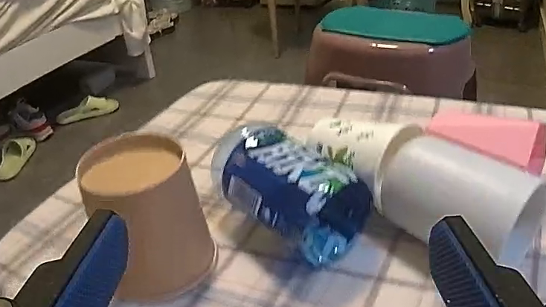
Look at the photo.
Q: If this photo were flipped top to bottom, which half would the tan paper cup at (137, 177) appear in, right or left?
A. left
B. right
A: A
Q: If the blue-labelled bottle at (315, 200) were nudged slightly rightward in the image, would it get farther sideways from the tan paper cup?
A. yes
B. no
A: A
